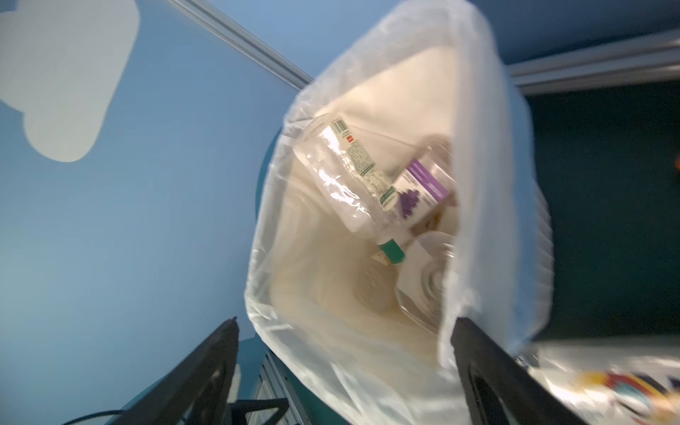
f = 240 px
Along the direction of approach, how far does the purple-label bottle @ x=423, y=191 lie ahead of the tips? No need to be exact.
About 19 centimetres.
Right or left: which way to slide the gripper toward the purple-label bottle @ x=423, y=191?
Right.
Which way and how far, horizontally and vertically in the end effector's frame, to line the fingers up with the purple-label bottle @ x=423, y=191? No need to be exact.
9 centimetres to the right and 2 centimetres down.
